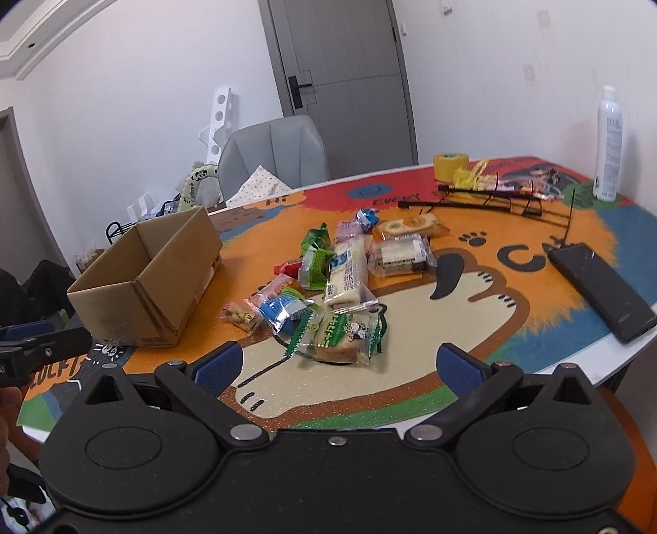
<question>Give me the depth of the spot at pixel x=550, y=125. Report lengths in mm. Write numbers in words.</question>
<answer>six hundred sixty-four millimetres</answer>
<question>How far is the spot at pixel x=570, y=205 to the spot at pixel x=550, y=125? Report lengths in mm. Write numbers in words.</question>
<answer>four hundred twenty-one millimetres</answer>
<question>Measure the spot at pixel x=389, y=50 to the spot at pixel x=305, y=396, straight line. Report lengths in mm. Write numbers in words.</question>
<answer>two thousand two hundred two millimetres</answer>
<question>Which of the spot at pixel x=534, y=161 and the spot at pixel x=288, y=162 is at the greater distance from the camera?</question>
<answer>the spot at pixel x=288, y=162</answer>
